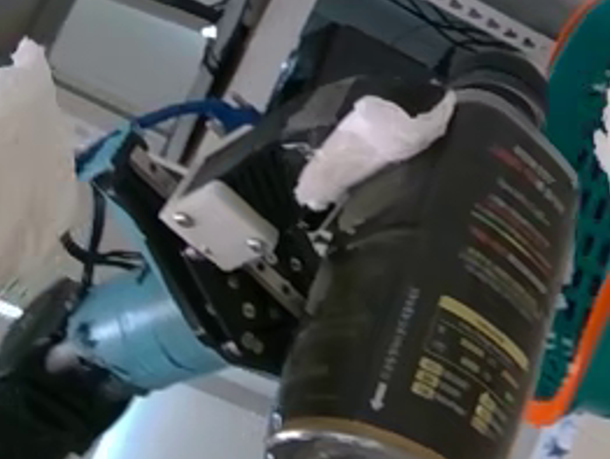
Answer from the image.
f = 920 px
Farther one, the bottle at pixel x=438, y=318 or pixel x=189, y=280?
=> The more distant is pixel x=189, y=280.
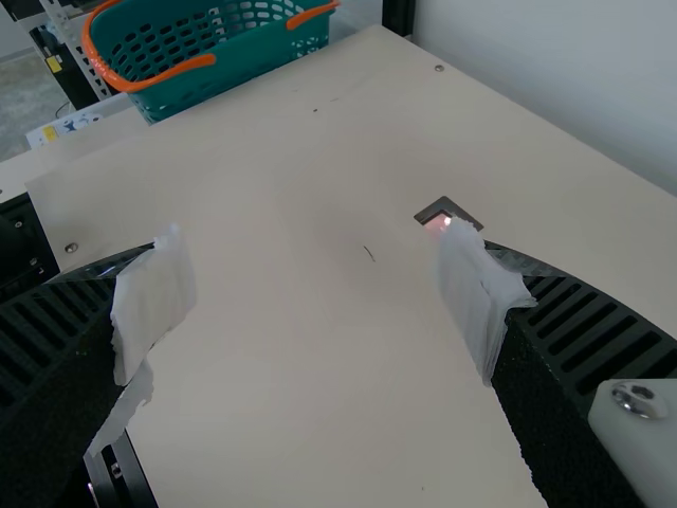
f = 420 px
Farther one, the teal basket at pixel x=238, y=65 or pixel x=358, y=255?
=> The more distant is the teal basket at pixel x=238, y=65.
